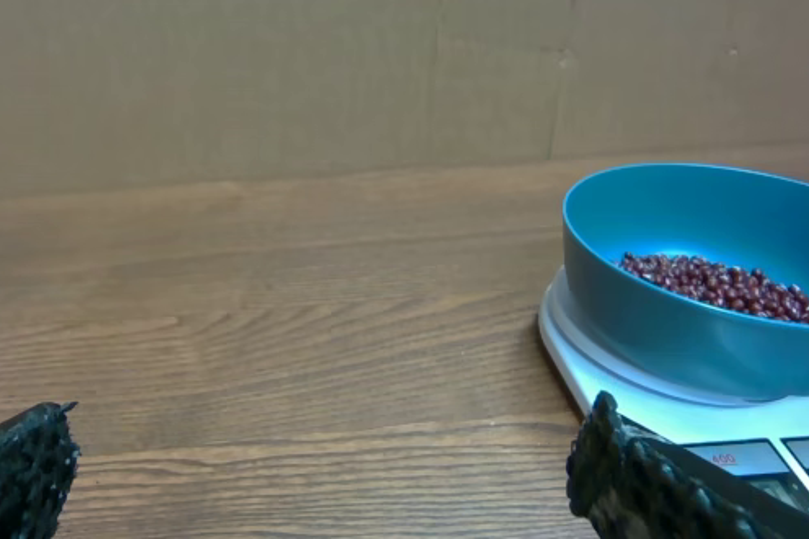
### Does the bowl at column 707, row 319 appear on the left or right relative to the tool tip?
right

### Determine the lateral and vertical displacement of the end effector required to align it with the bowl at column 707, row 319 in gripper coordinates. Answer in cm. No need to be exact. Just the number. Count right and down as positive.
[16, 5]

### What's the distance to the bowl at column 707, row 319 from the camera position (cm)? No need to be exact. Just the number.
22

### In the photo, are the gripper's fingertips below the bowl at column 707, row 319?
yes

